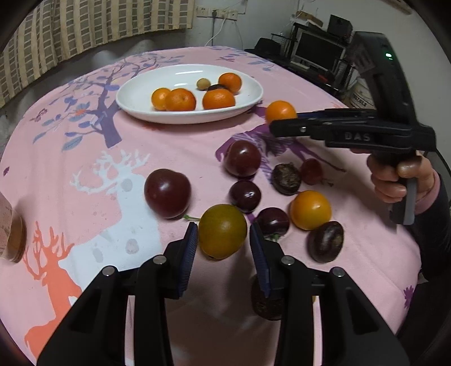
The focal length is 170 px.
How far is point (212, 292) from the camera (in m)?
0.113
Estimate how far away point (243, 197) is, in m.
0.147
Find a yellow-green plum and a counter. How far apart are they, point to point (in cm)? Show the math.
Yellow-green plum: pixel (222, 230), depth ~ 11.3 cm
Counter: pixel (84, 157), depth ~ 17.3 cm
Difference in the image plane ~ 19.5 cm
Depth difference = 17.3 - 11.3 = 6.0 cm
Straight-line distance = sqrt(difference in the image plane**2 + depth difference**2) = sqrt(19.5**2 + 6.0**2) = 20.4 cm
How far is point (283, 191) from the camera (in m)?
0.171
